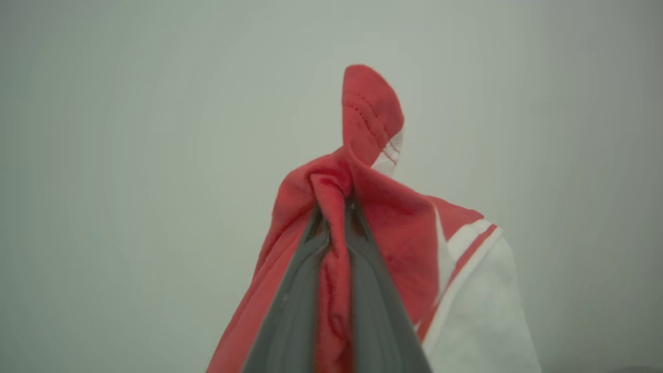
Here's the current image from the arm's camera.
Is the camera closer to the surface at [419, 47] than to the surface at [590, 278]?
(A) Yes
(B) No
-> A
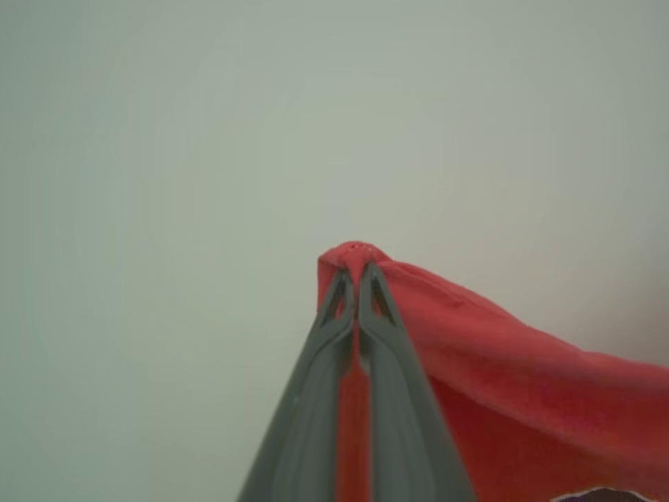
Is the camera closer to the surface at [31, 206] than to the surface at [133, 390]?
(A) Yes
(B) No
-> B
